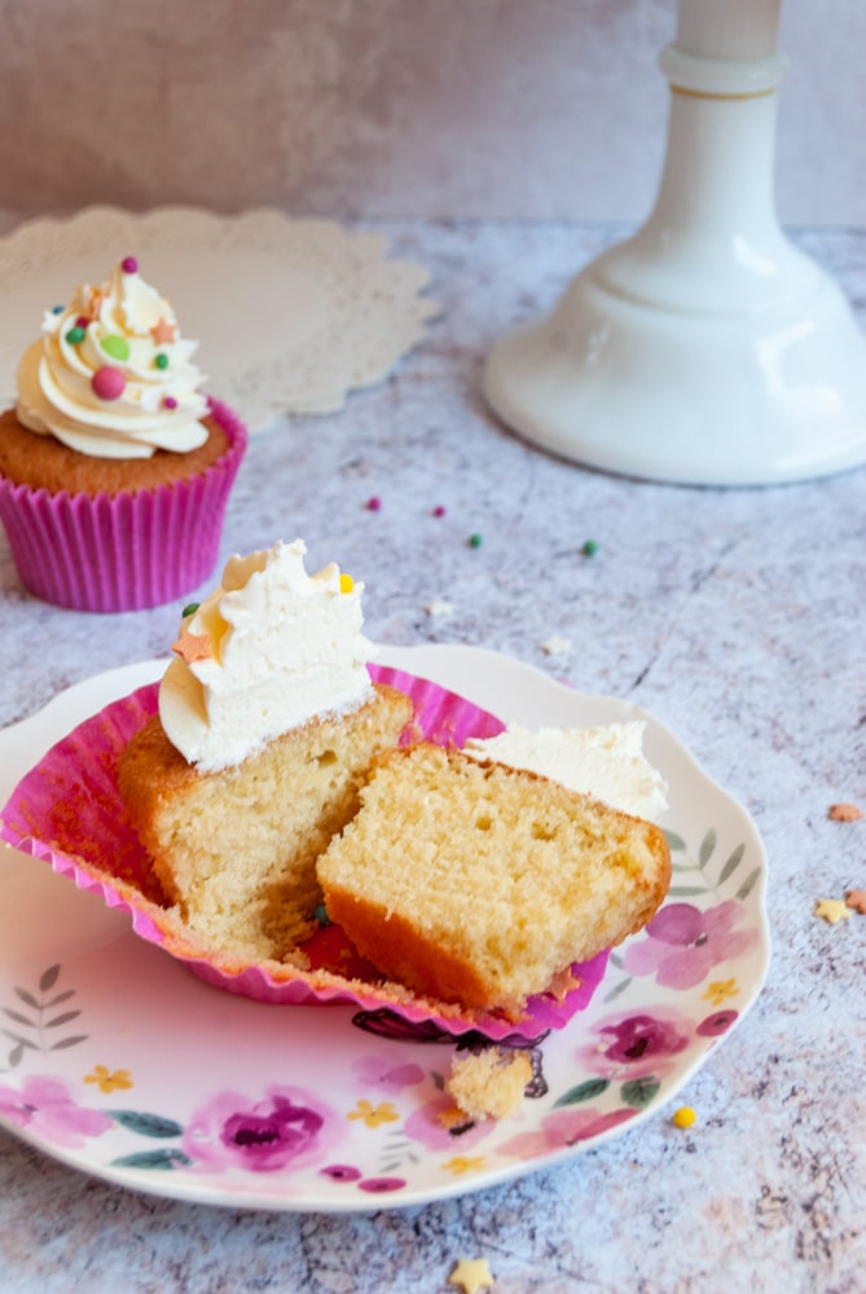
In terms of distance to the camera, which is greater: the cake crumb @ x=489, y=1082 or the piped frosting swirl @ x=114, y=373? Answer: the piped frosting swirl
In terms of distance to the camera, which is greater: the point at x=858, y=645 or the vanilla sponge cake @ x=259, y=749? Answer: the point at x=858, y=645
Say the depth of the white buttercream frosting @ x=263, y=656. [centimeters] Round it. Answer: 50 cm
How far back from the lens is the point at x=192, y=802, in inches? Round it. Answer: 20 in
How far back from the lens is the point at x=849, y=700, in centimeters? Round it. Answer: 61 cm
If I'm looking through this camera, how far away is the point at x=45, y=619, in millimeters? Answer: 645 mm
